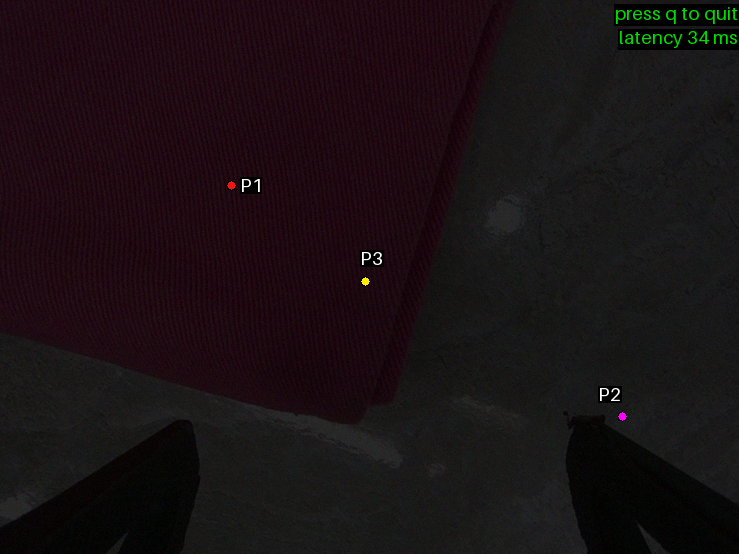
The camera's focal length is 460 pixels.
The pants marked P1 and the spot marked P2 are 5.5 inches apart.
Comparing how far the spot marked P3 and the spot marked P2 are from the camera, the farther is the spot marked P2.
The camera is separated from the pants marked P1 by 4.8 inches.
